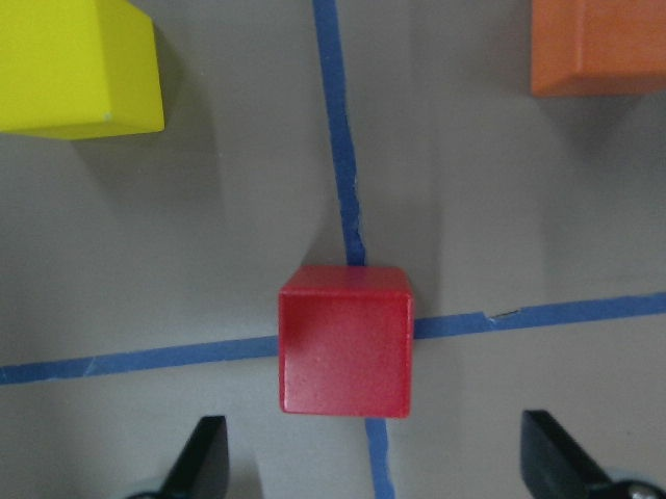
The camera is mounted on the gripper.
In camera terms, does the TCP go up or down to point at the red block at x=346, y=316?
up

What's the left-right separation from the fingertips to the red block at x=346, y=316?
left by 8 millimeters

How far ahead, along the approach direction, is the red block at x=346, y=316 from the gripper fingers?
11 millimeters

